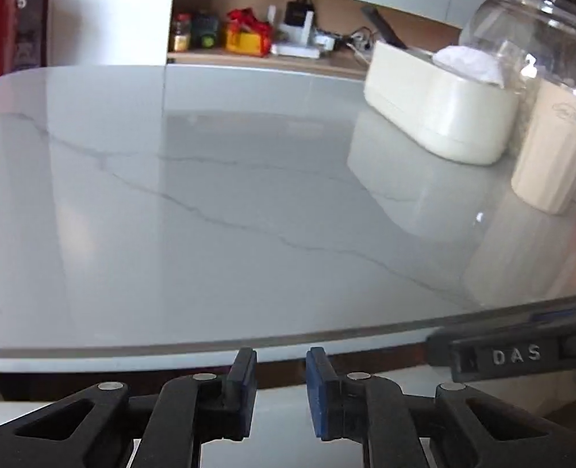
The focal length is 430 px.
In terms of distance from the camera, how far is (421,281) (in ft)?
0.875

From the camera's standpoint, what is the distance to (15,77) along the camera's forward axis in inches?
20.69

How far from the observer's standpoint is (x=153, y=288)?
21.9 cm

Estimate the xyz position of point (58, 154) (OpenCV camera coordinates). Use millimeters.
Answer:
(-198, -70, 331)

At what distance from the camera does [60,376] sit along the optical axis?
0.179m

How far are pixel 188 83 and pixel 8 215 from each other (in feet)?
1.230

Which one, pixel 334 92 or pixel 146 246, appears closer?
pixel 146 246

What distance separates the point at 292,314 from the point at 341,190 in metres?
0.160

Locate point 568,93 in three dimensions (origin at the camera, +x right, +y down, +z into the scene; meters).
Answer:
(0.279, -0.143, 0.347)

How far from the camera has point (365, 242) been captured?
0.293 metres

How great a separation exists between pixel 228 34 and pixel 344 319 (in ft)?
5.328

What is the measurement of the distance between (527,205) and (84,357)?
0.437m

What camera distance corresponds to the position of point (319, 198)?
0.335 meters

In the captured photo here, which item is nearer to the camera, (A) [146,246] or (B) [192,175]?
(A) [146,246]

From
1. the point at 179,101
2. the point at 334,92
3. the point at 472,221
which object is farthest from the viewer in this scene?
the point at 334,92

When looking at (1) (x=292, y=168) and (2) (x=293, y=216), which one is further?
(1) (x=292, y=168)

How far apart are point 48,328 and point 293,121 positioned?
0.371 metres

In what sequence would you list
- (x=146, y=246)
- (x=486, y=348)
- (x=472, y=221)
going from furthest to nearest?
(x=472, y=221)
(x=146, y=246)
(x=486, y=348)

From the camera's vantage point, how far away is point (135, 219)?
10.54 inches

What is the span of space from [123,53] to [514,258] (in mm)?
1466

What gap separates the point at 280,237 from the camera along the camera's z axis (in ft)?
0.919

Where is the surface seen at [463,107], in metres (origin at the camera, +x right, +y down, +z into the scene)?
(0.195, -0.142, 0.439)

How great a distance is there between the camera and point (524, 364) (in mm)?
166
